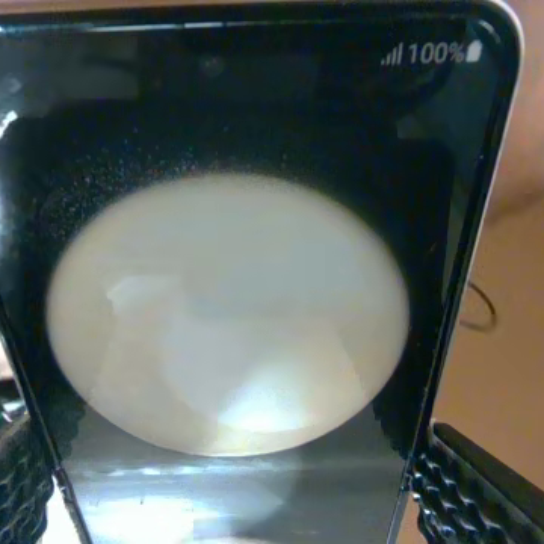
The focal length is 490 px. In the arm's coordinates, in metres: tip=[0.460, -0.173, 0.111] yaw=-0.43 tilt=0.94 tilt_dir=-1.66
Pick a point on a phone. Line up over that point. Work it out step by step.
Phone: at (216, 163)
Going straight down, the gripper lands at: (237, 446)
Offset right in the image ≈ 0.013 m (measured parallel to the ground, though from here the point appears left of the landing spot)
Offset up in the image ≈ 0.043 m
Image right, in the arm's axes = (cos(yaw), sin(yaw)) = (cos(-0.43), sin(-0.43)) = (0.909, -0.417)
Image up, in the arm's axes = (-sin(yaw), cos(yaw)) = (0.417, 0.909)
Move = offset right × image right + offset up × image up = 0.013 × (0.909, -0.417) + 0.043 × (0.417, 0.909) = (0.030, 0.034) m
Target = tip + move = (0.460, -0.173) + (0.030, 0.034) = (0.490, -0.139) m
Distance to move = √(0.030² + 0.034²) = 0.045 m
Already lined up (within 0.02 m)? 0.045 ≥ 0.02, so no
